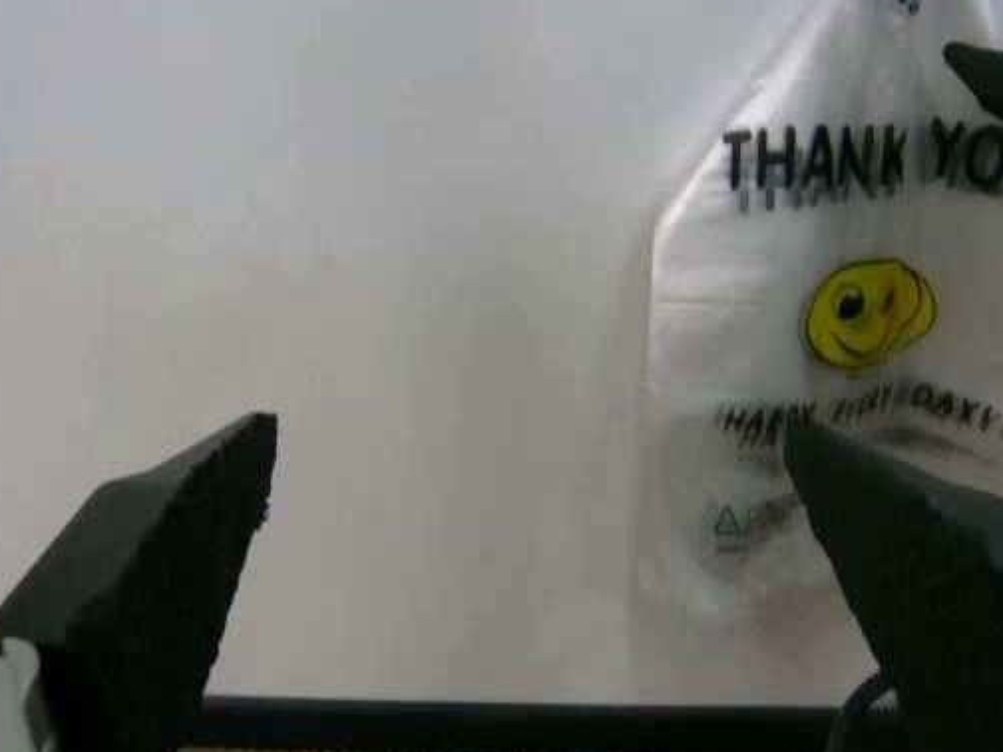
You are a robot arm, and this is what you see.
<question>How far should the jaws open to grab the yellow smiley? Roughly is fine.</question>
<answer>3 inches</answer>
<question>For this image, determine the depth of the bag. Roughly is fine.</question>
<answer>18 inches</answer>
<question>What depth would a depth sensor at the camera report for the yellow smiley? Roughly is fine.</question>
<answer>18 inches</answer>
